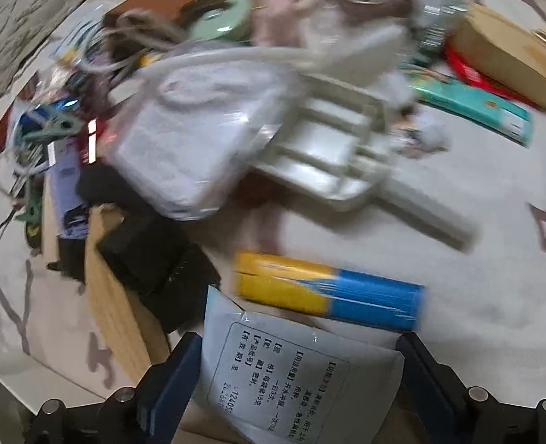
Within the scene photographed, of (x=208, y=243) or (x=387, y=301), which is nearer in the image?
(x=387, y=301)

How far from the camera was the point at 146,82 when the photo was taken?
0.139 metres

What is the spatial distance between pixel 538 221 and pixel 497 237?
0.032m

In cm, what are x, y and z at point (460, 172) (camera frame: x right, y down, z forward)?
(9.2, -2.8, 11.9)

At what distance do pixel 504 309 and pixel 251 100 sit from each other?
0.510 feet

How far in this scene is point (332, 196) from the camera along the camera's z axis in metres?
0.115

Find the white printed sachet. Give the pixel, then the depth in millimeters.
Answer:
(293, 386), 96 millimeters

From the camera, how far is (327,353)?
9.8 centimetres

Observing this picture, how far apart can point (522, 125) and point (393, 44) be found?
8.7 cm

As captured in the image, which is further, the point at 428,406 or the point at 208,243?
the point at 208,243

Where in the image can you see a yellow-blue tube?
[330, 294]

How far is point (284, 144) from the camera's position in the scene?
0.395 ft

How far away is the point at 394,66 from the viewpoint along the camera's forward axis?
124 mm

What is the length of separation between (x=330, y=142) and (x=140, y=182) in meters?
0.088

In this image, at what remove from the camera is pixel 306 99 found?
0.121 m

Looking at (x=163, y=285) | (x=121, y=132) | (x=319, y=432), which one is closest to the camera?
(x=319, y=432)

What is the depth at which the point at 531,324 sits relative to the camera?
92 millimetres

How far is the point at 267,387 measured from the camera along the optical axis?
0.098 metres

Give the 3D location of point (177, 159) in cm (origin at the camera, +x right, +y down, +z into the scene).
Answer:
(-4.4, -2.9, 12.3)
